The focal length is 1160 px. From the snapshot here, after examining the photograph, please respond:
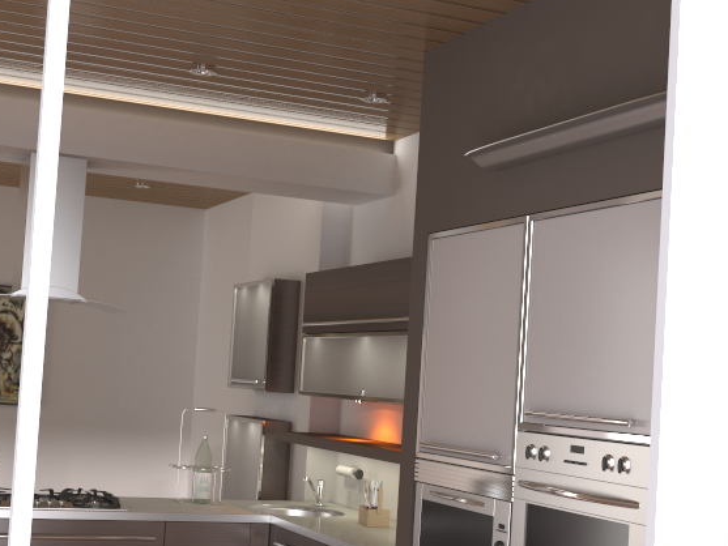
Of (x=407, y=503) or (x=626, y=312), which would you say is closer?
(x=626, y=312)

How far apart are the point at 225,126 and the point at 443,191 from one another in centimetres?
167

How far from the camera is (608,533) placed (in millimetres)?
3004

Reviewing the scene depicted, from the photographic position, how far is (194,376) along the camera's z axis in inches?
321

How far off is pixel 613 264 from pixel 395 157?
2.62 meters

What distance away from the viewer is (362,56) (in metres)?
4.25

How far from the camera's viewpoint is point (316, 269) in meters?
5.99

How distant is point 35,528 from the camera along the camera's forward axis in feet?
15.4

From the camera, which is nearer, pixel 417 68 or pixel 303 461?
pixel 417 68

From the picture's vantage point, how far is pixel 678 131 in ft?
6.60

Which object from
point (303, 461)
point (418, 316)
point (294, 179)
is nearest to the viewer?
point (418, 316)

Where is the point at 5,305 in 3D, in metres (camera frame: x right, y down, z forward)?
(-2.40, 0.21, 7.60)

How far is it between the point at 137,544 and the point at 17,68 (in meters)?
2.06

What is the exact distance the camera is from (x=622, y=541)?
295cm

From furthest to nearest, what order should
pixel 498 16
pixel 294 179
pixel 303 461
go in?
1. pixel 303 461
2. pixel 294 179
3. pixel 498 16

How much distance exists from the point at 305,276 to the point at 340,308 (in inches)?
34.2

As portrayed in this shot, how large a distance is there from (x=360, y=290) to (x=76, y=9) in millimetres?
1862

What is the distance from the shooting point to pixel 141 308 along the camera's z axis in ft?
26.3

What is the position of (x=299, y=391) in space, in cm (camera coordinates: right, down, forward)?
(-31, 58, 562)

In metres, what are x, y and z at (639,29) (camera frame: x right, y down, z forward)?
(0.71, -0.63, 3.11)

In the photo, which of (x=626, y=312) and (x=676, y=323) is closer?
(x=676, y=323)

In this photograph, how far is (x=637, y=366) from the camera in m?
2.99

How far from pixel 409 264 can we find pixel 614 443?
1837 millimetres
